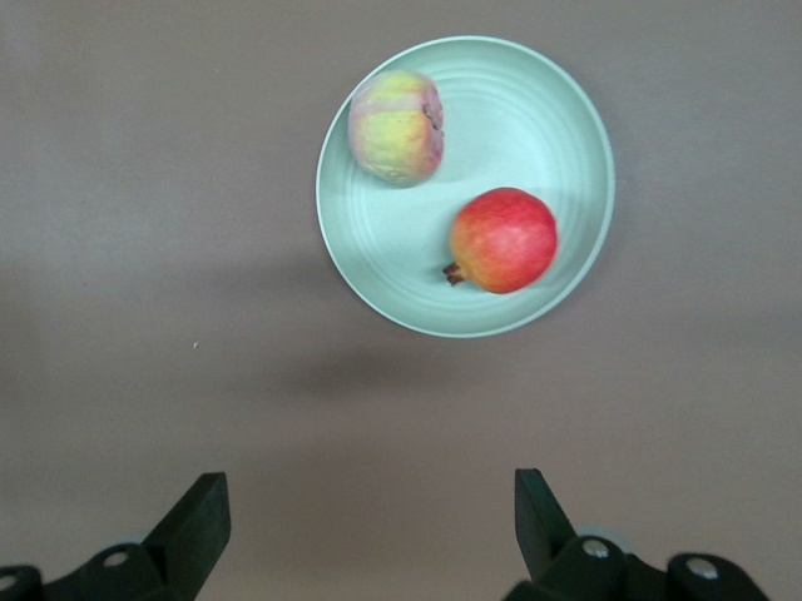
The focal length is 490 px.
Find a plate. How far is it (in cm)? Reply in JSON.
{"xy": [521, 128], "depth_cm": 37.3}
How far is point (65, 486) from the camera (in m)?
0.492
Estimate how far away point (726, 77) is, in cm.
35.0
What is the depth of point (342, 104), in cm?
39.0
